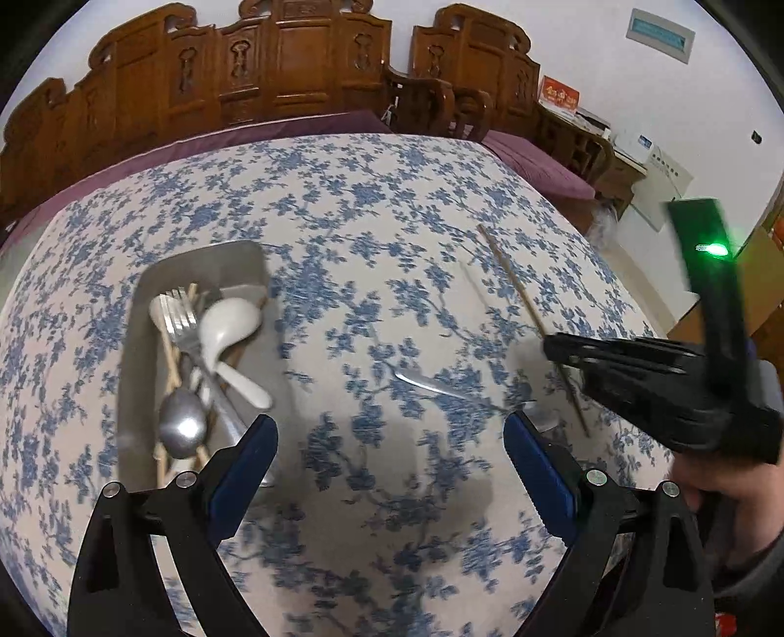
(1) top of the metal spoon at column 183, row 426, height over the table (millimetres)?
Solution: 19 mm
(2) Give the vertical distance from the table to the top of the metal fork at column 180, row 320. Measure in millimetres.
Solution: 26 mm
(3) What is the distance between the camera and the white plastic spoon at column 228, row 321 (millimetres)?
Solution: 214 mm
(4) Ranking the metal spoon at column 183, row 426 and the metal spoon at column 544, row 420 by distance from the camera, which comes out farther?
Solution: the metal spoon at column 544, row 420
